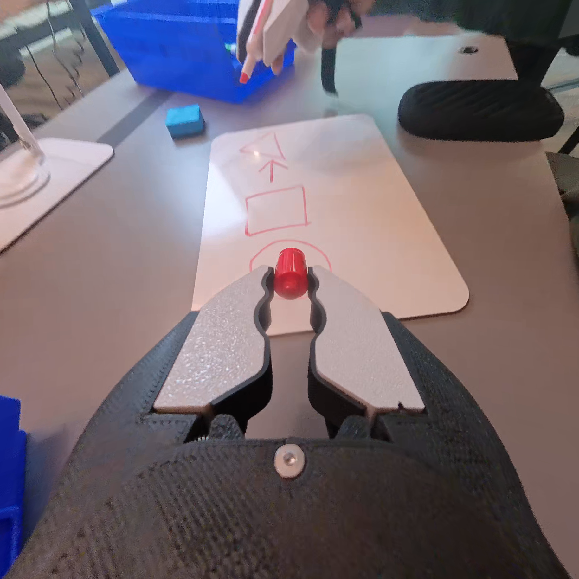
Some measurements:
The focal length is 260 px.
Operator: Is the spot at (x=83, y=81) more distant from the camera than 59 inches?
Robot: yes
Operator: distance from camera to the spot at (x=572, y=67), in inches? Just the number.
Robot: 75.0
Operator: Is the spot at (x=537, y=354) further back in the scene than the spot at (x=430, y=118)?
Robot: no
